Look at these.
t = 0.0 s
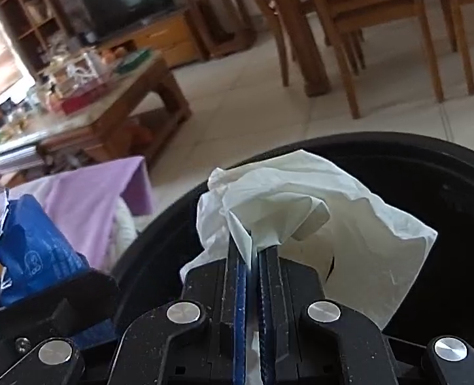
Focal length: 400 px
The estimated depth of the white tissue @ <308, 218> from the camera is 0.13 meters.
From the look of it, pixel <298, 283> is 0.10 meters from the camera.
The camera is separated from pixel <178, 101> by 2.59 meters.
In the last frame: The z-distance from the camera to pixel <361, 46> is 2.46 meters.
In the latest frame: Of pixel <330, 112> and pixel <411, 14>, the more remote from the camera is pixel <330, 112>.
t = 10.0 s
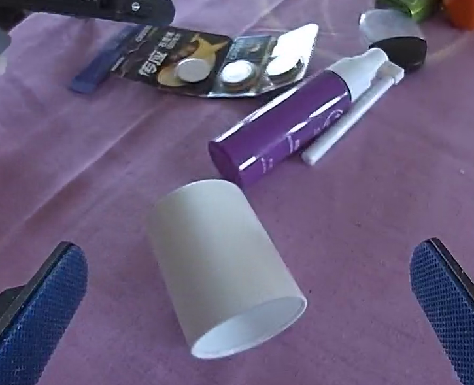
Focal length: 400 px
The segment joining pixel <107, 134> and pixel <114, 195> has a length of 0.05 meters.
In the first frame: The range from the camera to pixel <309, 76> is 2.15 meters.
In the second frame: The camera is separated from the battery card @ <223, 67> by 0.26 meters.
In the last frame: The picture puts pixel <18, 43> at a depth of 0.32 meters.
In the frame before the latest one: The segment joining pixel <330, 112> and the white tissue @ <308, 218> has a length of 1.99 meters.
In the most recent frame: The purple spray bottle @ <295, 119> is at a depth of 0.20 meters.
